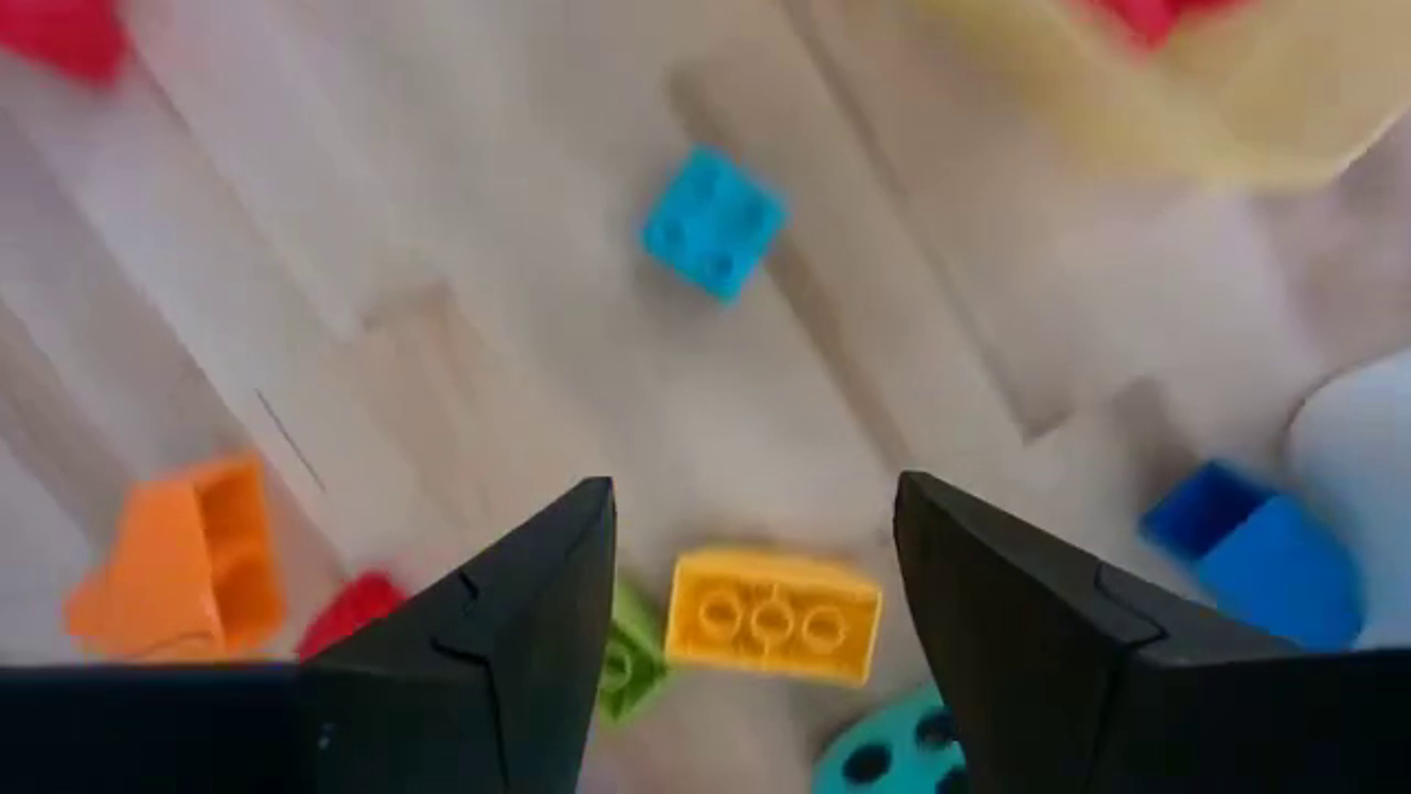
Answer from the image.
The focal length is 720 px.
Input: Using depth, how far is the green block at (633,662) from the blue block at (717,217)?
Output: 14.2 cm
Input: Let me know the length of the yellow block at (777,614).
Output: 6.5 cm
Input: How wide do my fingers need to spread to hold the yellow block at (777,614)?
Output: 3.6 cm
Input: the blue block at (717,217) how wide
Output: 3.3 cm
Input: depth of the green block at (633,662)
Output: 23.1 cm
Input: How far does the yellow block at (777,614) lie from the point of view of this shot?
Output: 22.9 cm
